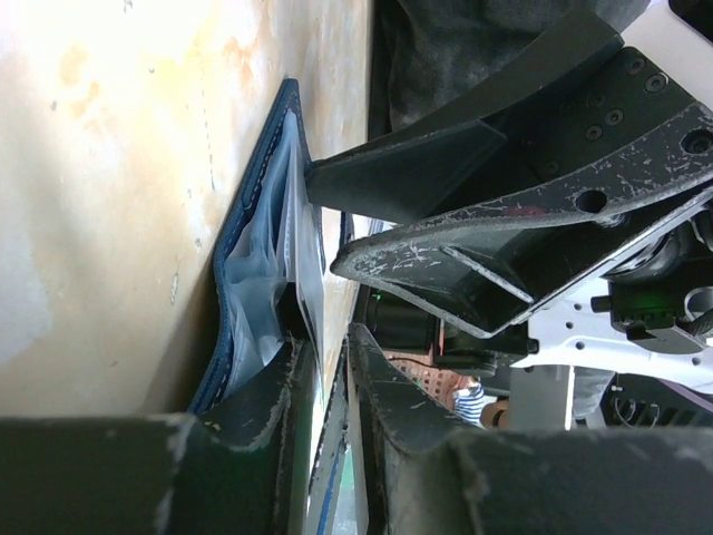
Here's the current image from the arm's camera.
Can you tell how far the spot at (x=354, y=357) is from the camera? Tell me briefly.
It's roughly 4.8 inches from the lens.
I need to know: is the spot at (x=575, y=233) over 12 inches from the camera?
no
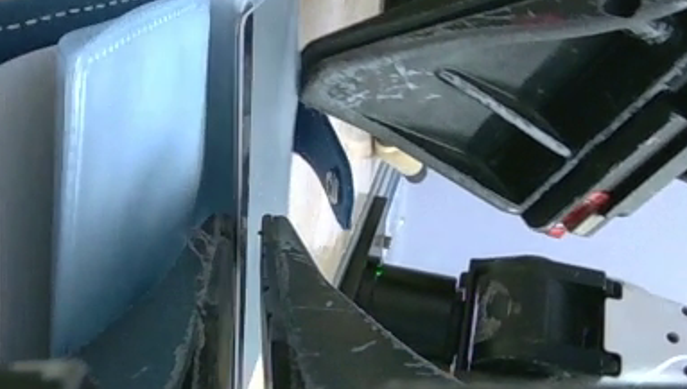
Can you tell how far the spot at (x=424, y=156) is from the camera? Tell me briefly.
It's roughly 8.6 inches from the lens.
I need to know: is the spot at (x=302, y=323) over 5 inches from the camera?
no
